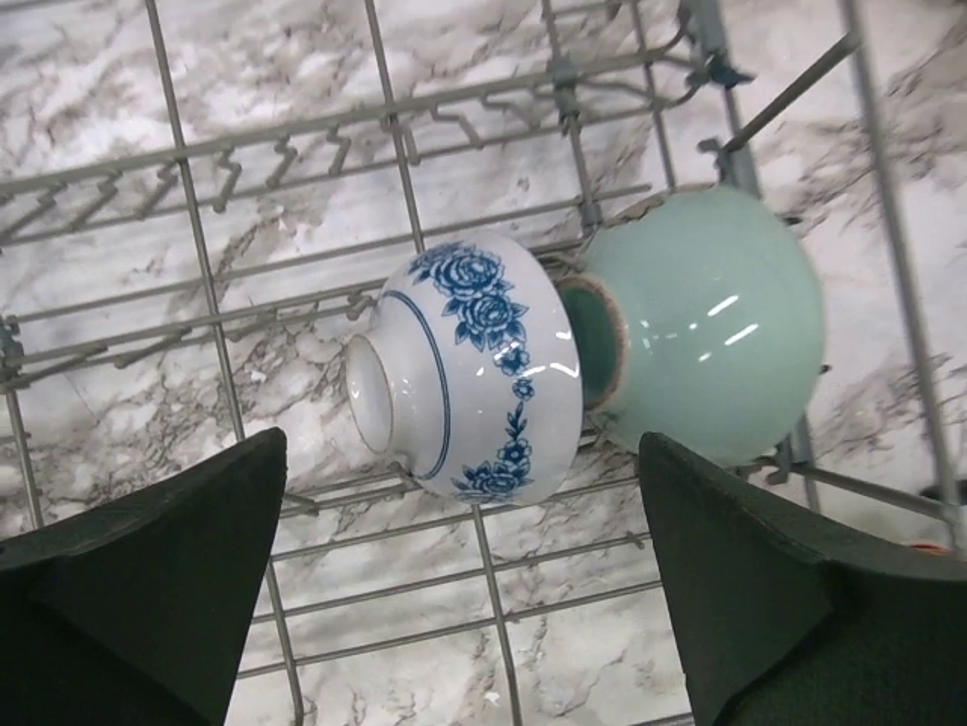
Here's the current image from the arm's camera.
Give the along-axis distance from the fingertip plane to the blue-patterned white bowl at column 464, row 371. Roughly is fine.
Around 5 centimetres.

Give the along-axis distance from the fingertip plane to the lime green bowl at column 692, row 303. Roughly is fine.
Around 7 centimetres.

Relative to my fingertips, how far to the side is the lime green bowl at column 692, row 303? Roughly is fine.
Right by 8 centimetres.

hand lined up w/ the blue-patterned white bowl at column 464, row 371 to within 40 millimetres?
Yes.

